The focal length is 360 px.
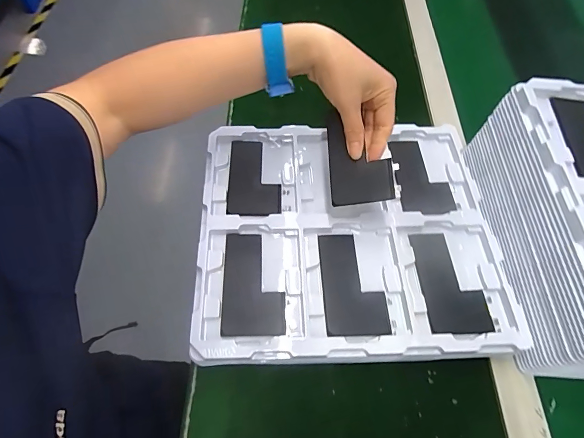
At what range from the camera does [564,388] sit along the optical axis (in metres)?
0.396

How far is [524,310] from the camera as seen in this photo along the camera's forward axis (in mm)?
353

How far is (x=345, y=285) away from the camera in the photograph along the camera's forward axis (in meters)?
0.370

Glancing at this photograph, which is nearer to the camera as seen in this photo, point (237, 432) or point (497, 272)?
point (237, 432)

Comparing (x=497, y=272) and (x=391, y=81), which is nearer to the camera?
(x=391, y=81)

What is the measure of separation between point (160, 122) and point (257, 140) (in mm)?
131

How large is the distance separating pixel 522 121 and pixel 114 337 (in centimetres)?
63.8

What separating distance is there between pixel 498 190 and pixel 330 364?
0.265 metres

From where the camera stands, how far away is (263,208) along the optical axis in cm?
40.6

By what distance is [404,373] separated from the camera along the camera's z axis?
0.359 meters

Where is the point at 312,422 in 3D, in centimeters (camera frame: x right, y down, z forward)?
(1.9, 19.0, 33.4)

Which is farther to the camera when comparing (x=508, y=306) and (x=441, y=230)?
(x=441, y=230)

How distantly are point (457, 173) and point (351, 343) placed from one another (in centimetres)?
25.0

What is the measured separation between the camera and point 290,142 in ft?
1.501

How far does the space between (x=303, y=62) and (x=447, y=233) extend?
0.779ft

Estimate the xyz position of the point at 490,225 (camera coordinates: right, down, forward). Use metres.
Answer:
(0.218, 0.007, 0.400)

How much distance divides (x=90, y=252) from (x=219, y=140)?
1.022ft

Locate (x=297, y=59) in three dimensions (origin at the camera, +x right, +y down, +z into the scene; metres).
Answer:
(0.004, -0.147, 0.329)

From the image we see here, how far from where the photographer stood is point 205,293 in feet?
1.157

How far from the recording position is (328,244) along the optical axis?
1.275 feet

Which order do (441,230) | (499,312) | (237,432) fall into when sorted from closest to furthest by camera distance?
(237,432) → (499,312) → (441,230)

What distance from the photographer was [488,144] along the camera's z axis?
429 millimetres

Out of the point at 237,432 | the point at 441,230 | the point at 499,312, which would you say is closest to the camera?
the point at 237,432
